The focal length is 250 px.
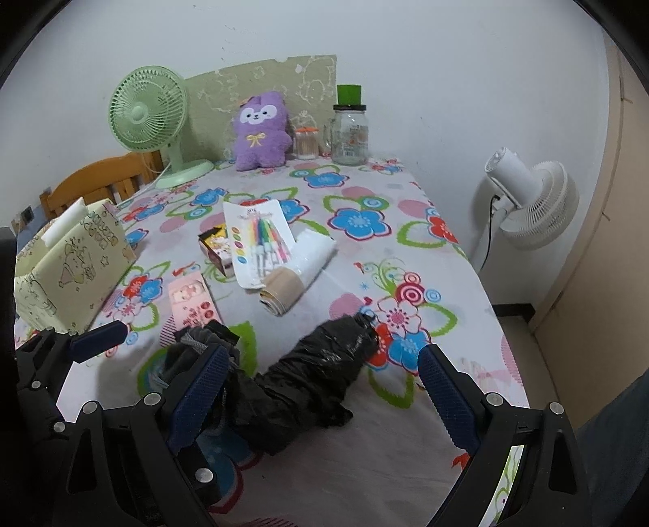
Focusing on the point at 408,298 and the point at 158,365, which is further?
the point at 408,298

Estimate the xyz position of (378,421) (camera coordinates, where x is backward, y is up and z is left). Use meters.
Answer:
(-0.134, -0.089, -0.035)

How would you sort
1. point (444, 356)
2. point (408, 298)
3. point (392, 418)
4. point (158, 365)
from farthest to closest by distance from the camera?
point (408, 298) > point (158, 365) > point (392, 418) > point (444, 356)

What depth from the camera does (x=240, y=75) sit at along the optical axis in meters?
0.474

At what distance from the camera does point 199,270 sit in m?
0.253

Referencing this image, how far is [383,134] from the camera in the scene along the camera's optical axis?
1.896 ft

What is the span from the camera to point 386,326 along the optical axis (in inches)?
7.50

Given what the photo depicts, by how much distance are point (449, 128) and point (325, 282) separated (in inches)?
24.68

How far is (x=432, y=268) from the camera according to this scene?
0.242 meters

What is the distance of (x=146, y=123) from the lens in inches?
14.11

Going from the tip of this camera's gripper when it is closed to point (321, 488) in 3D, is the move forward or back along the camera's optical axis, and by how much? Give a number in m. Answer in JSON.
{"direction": "back", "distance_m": 0.026}

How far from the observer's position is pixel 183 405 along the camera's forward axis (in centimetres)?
6.7

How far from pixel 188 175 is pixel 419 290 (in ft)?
1.898

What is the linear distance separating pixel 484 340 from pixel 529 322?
1259 millimetres

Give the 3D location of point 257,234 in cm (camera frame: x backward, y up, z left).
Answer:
(-24.2, 4.3, 6.5)

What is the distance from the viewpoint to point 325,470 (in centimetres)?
11.2

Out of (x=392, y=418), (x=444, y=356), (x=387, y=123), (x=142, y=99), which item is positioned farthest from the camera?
(x=387, y=123)

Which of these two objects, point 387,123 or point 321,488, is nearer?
point 321,488

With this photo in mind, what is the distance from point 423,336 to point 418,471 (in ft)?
0.342

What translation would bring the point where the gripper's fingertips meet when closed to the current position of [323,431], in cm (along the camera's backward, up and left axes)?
(-0.2, -5.6, 0.0)

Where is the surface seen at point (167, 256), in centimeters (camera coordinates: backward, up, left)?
(-27.7, 2.7, 19.9)

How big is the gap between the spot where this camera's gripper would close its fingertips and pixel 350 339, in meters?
0.025

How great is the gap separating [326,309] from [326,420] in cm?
9.6

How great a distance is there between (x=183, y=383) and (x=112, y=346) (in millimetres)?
124

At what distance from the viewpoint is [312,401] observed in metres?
0.123

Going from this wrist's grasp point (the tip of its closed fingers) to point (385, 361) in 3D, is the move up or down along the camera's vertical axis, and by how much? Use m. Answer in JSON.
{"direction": "down", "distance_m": 0.023}
